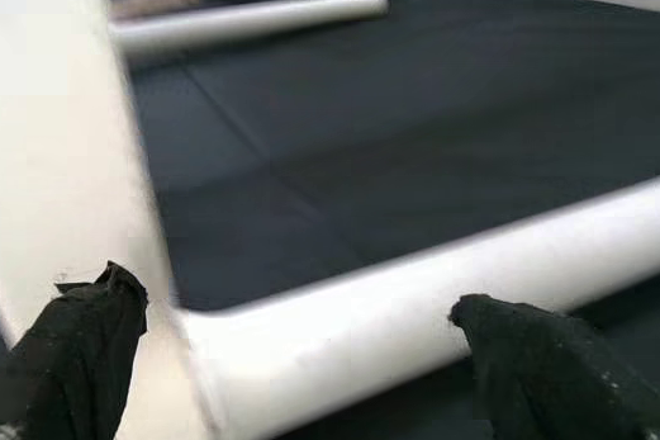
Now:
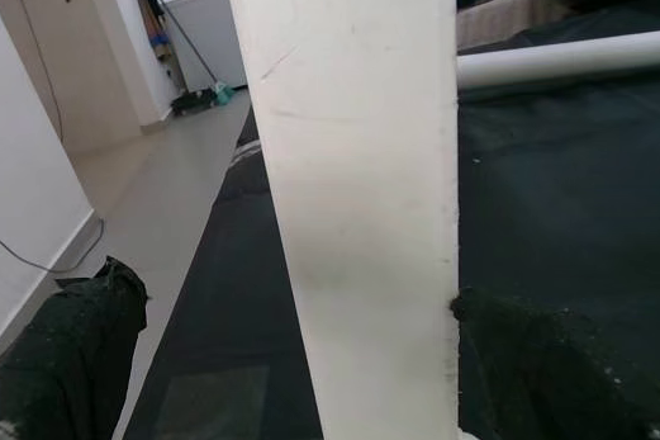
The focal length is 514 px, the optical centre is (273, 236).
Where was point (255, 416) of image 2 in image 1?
out of view
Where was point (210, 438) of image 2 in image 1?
out of view
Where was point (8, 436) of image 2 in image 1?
on the gripper
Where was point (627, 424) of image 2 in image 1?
on the gripper
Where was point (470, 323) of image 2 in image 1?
on the gripper
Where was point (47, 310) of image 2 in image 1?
on the gripper
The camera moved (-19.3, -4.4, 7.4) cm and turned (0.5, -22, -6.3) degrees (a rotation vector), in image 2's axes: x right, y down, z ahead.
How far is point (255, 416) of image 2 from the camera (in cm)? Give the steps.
Match in image 1: out of view, so can't triangulate
Estimated depth: about 23.5 cm
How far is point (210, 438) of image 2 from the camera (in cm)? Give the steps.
Match in image 1: out of view, so can't triangulate
Estimated depth: about 23.0 cm
